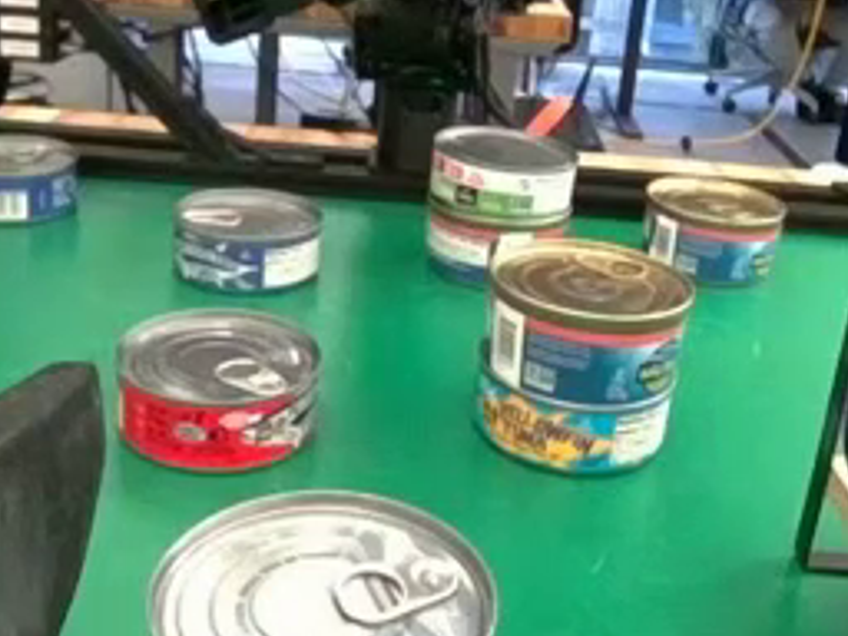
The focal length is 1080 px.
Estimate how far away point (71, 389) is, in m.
0.097
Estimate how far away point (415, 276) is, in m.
0.643
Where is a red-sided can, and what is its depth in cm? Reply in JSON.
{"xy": [216, 369], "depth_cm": 44.4}
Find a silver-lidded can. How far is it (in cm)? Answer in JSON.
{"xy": [326, 607], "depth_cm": 26.8}
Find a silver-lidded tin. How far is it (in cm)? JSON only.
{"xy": [11, 173], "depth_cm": 67.2}
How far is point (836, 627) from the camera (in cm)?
36.5
